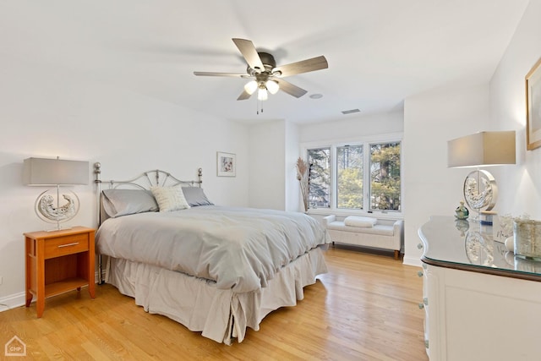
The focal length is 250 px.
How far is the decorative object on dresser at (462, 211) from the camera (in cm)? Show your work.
Endpoints: (461, 201), (461, 219)
Actual size ≈ 17.6 cm
Size in pixels = 219 − 201 = 18 px
Depth = focal length × actual size ÷ size in pixels = 250 × 17.6 ÷ 18 = 244.4 cm
